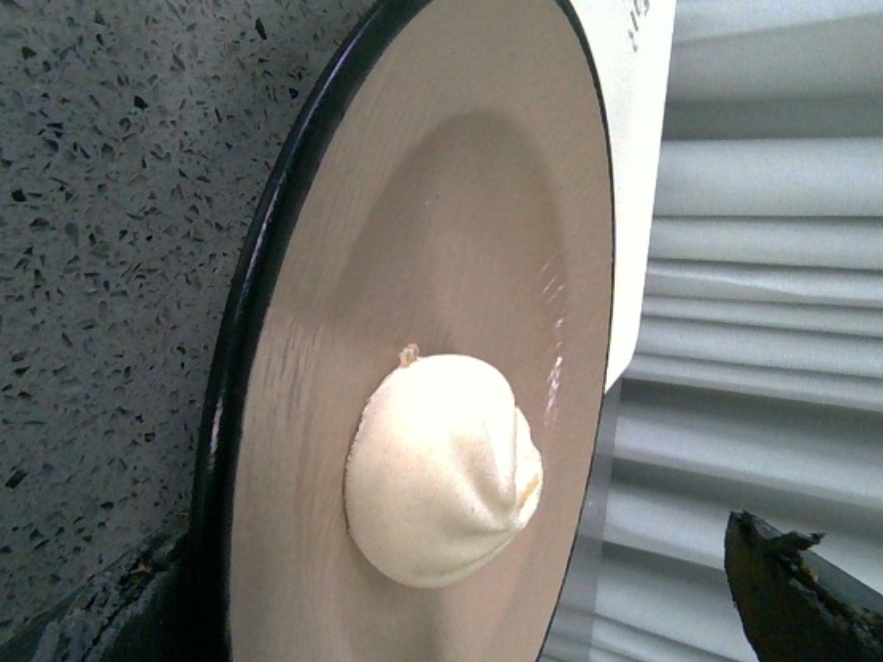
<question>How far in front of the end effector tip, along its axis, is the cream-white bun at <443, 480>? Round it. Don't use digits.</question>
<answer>three centimetres</answer>
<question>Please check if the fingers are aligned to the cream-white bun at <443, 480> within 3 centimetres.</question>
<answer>yes</answer>
